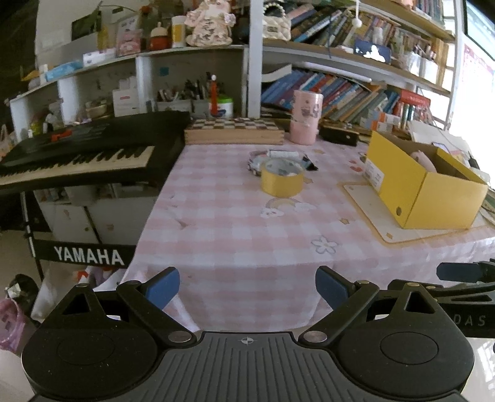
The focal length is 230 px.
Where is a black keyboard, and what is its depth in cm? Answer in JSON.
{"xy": [139, 147], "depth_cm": 56.9}
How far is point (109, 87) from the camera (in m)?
0.84
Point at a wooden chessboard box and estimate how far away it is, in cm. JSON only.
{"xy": [241, 130], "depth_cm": 61.8}
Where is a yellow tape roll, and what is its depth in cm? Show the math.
Pixel: (282, 176)
Opposite edges: (261, 177), (303, 177)
Size in the image = 303 - 261 = 42 px
Real size ~ 7.8 cm
Depth = focal length * real size / size in the image = 230 * 7.8 / 42 = 42.7 cm
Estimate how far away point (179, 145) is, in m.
0.59
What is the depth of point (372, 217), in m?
0.38
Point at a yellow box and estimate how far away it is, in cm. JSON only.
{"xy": [421, 198], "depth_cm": 30.9}
